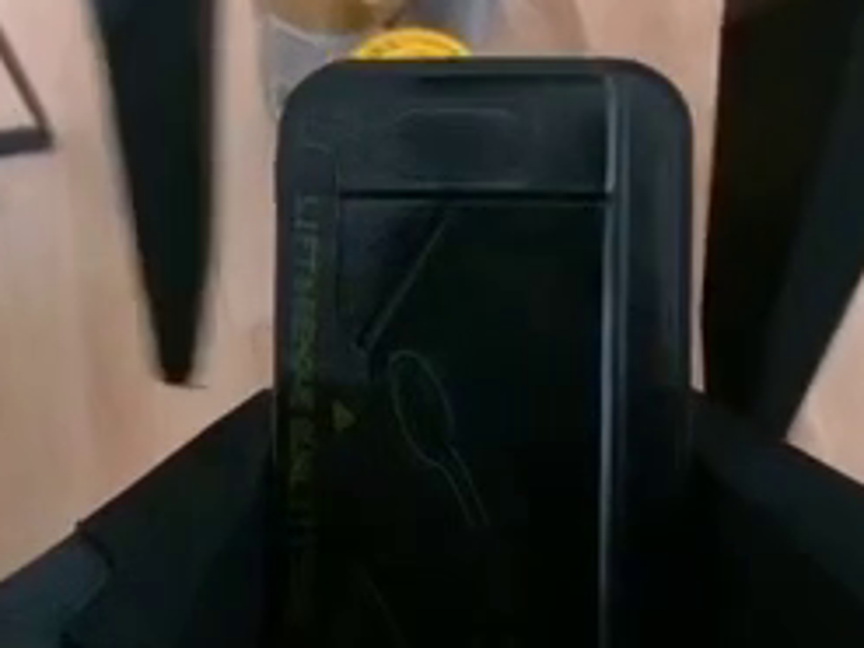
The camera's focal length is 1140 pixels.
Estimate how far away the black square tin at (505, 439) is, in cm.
8.6
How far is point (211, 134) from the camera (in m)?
0.11
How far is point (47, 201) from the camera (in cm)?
44.9
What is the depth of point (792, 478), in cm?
8.5
